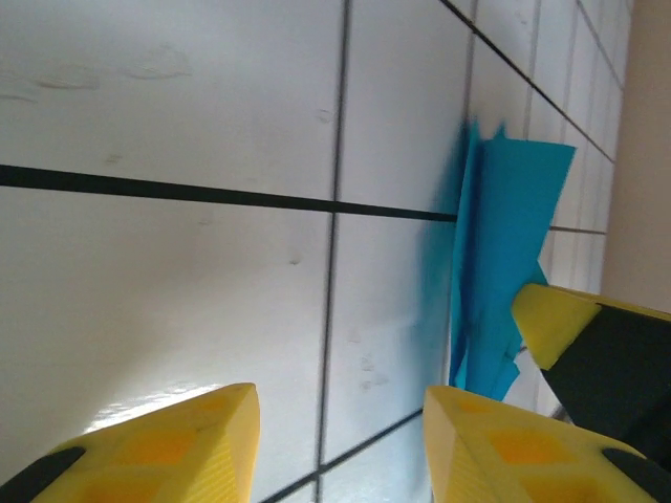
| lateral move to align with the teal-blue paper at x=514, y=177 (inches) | right: 3.4 |
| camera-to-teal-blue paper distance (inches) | 7.9 |
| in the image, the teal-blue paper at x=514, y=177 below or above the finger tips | above |
